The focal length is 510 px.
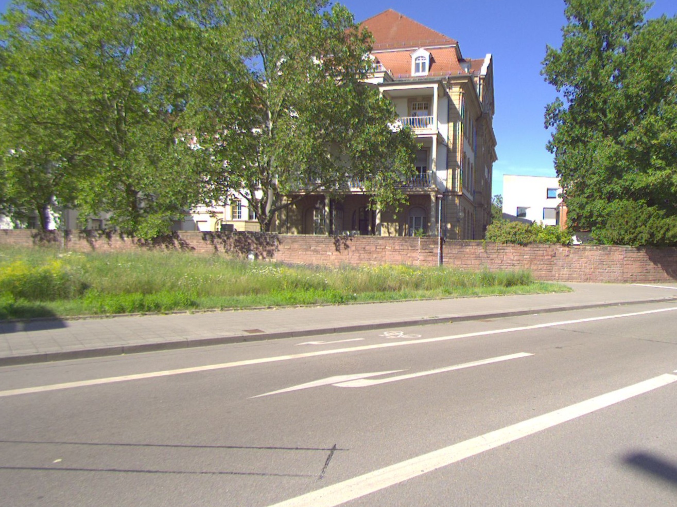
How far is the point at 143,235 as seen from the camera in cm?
3406

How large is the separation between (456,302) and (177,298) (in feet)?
26.3

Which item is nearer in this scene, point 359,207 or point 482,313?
point 482,313

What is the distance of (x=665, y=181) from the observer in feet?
95.0

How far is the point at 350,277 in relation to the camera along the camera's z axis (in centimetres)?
1725

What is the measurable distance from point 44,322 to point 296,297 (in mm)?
5696

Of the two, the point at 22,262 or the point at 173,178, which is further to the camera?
the point at 173,178

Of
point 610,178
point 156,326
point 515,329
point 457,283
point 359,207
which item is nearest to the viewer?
point 156,326

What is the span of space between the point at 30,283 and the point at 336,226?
32225 millimetres

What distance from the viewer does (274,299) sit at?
532 inches

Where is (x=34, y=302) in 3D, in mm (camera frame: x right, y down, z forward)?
(-6081, 952, 10949)

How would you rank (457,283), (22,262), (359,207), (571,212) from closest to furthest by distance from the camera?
(22,262), (457,283), (359,207), (571,212)

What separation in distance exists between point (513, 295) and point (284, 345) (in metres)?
11.4

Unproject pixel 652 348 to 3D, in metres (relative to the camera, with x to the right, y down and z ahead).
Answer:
(5.48, 1.60, 8.41)

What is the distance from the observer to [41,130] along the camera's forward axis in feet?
123

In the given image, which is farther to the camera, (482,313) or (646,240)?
(646,240)

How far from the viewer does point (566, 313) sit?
46.9 ft

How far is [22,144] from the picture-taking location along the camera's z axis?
36958 millimetres

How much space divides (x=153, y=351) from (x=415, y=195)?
36031 mm

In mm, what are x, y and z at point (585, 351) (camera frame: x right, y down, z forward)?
(4135, 1585, 8169)

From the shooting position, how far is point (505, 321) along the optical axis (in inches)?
488

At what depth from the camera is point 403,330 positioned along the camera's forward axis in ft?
35.2

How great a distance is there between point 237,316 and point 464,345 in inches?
202
